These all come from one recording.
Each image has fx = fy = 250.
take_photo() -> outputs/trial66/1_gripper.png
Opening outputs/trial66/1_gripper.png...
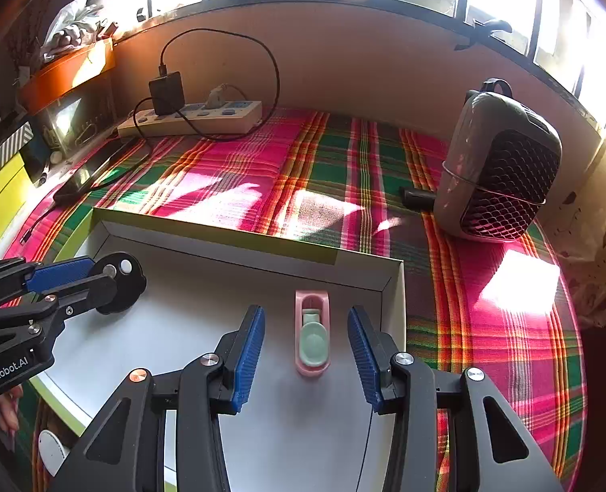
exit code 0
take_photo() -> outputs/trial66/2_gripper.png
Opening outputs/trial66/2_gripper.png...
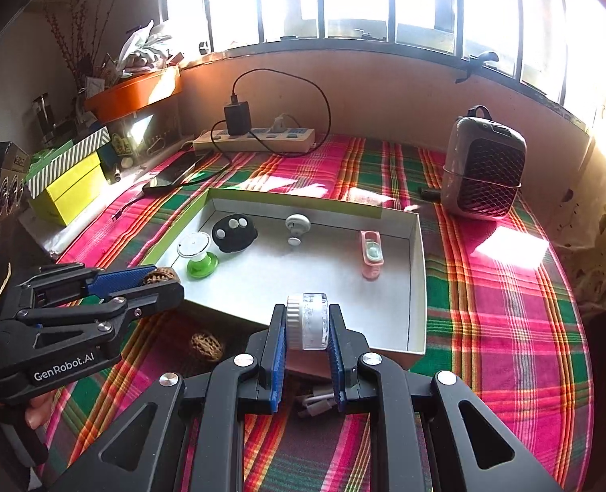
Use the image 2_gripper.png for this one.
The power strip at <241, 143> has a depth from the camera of 44.2 centimetres.
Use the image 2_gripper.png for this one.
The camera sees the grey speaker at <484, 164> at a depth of 21.8 centimetres.
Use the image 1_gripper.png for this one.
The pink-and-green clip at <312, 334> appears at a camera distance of 11.5 centimetres.
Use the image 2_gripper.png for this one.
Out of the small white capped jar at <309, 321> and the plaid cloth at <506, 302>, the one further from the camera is the plaid cloth.
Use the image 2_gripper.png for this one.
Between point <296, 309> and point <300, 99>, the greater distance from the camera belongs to point <300, 99>.
